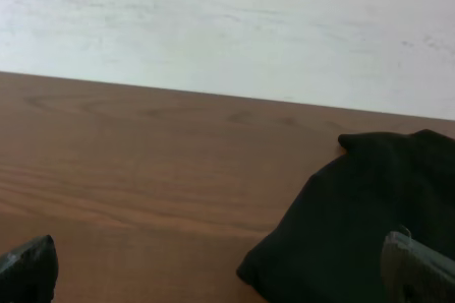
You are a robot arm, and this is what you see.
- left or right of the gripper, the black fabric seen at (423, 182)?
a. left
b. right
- b. right
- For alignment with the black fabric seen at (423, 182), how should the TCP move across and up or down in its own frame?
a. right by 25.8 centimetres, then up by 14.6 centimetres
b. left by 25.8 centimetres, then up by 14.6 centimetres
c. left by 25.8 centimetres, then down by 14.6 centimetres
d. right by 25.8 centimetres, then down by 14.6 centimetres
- d. right by 25.8 centimetres, then down by 14.6 centimetres
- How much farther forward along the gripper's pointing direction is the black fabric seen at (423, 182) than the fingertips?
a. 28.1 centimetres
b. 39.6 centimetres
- a. 28.1 centimetres
